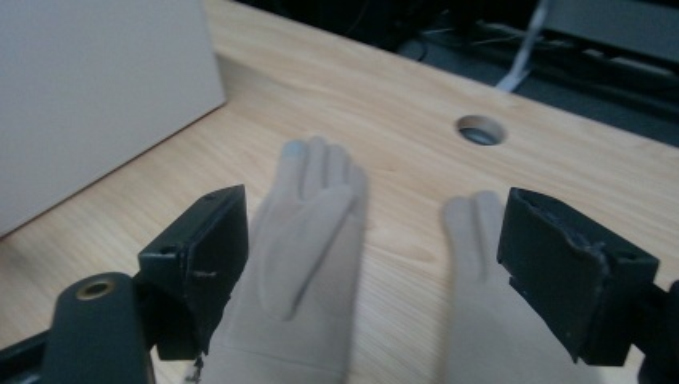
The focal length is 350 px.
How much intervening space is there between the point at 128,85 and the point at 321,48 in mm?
254

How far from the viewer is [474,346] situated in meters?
0.198

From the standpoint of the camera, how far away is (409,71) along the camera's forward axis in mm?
425

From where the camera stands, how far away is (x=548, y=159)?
0.320 m

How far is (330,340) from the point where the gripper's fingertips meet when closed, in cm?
12.8

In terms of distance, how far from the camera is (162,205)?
0.910ft

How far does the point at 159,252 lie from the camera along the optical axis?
0.064 meters

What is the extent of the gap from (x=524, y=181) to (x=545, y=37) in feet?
5.998

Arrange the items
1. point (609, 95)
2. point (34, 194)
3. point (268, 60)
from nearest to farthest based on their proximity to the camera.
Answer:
1. point (34, 194)
2. point (268, 60)
3. point (609, 95)

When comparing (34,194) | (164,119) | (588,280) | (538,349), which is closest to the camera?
(588,280)

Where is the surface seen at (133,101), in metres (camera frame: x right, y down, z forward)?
(-0.170, -0.075, 0.286)

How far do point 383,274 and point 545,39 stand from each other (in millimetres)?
1963

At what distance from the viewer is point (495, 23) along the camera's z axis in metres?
1.768

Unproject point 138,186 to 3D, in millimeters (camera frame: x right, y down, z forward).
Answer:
(-168, -4, 290)

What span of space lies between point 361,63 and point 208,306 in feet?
1.342

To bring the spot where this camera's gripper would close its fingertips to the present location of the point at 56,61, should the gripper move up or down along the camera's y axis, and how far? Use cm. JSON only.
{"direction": "up", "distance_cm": 9.4}

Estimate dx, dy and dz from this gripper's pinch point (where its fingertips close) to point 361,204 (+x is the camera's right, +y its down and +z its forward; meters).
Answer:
(0.009, 0.003, 0.167)

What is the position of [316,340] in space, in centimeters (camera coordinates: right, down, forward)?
(-1.4, 9.0, 20.9)

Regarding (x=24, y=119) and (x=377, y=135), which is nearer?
(x=24, y=119)

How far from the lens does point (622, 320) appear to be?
0.211 feet

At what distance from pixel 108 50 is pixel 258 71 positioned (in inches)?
7.29

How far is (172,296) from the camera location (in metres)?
0.066

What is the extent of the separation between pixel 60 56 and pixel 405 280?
0.909ft

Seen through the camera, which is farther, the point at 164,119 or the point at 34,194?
the point at 164,119

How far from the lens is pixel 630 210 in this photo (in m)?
0.280

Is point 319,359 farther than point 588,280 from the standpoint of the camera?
Yes

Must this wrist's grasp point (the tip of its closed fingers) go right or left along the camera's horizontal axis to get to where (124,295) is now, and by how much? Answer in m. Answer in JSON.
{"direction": "left", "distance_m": 0.046}
